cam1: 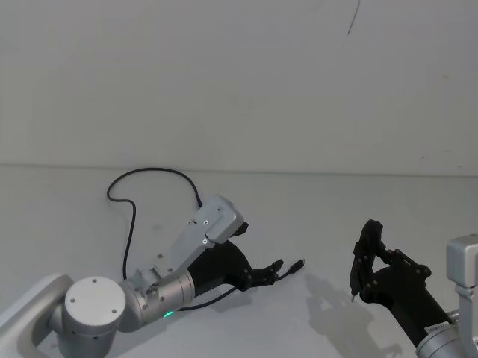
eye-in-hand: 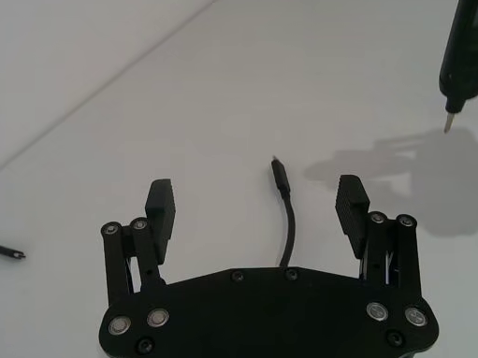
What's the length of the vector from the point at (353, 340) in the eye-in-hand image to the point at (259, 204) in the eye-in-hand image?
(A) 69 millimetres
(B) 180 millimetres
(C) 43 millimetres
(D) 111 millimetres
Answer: (B)
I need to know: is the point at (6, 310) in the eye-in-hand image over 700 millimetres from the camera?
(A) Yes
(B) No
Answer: (B)
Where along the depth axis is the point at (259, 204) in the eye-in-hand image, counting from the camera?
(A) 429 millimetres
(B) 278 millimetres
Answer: (B)
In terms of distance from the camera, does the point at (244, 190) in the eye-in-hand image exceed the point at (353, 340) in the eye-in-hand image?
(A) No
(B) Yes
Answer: (B)
